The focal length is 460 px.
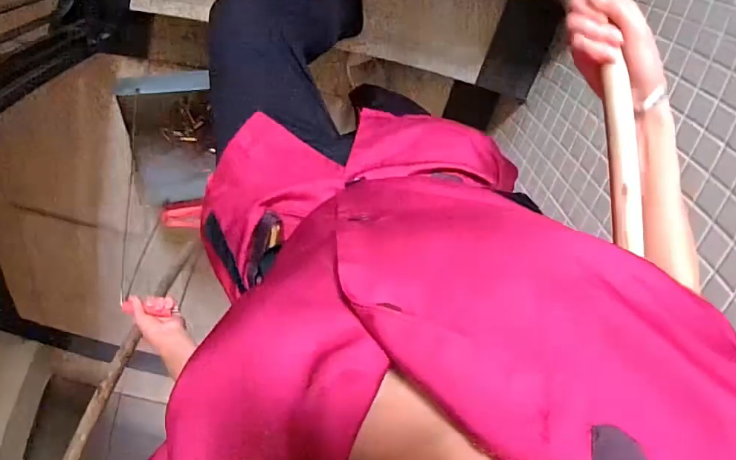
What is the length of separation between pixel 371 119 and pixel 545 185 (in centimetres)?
56.6

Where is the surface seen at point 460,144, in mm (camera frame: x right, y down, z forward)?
(103, -97, 501)

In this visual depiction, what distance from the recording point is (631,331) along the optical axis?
0.177 metres

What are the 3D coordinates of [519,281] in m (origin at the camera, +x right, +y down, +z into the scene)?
(0.071, 0.025, 0.207)

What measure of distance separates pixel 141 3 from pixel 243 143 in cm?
72.9

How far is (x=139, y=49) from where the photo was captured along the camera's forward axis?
3.733 ft

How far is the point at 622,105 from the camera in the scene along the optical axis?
302 mm

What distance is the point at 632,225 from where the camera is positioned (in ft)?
0.990

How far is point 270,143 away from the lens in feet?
1.616

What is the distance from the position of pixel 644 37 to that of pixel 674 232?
17.1 cm

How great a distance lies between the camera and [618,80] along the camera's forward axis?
0.302 meters

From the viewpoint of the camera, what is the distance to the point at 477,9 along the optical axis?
0.950 m

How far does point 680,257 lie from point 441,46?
2.601 ft

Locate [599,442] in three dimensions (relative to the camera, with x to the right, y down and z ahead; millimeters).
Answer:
(88, 88, 151)

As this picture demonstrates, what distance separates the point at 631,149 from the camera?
0.990 feet

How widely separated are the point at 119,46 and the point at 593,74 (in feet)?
4.100

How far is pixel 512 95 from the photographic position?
1.139m
